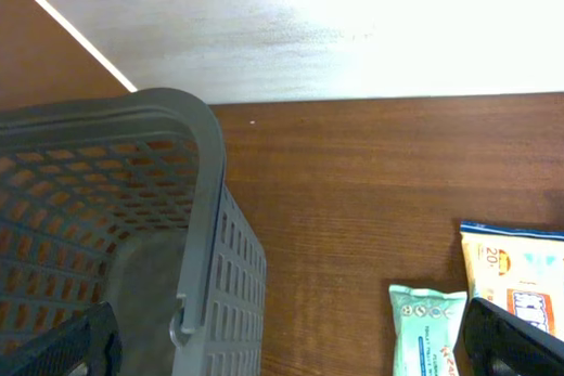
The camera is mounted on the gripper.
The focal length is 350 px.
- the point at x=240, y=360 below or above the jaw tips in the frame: below
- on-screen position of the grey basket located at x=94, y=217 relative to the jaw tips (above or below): above
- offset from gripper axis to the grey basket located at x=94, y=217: left: 25.7cm, down: 15.2cm
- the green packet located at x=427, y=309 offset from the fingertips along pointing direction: 23.0cm
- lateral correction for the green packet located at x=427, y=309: right
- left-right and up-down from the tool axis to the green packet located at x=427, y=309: right: 15.3cm, down: 21.8cm
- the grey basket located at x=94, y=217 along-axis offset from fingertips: 32.3cm
